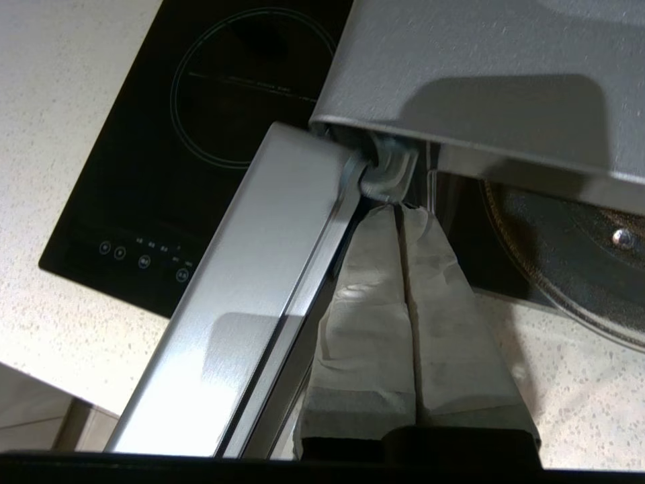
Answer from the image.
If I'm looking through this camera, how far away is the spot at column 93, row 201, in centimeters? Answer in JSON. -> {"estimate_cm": 46.5}
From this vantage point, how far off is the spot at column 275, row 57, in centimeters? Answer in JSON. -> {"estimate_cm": 44.9}
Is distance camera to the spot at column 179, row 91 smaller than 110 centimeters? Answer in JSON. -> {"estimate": true}
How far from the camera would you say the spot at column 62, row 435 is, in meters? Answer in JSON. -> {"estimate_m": 1.233}
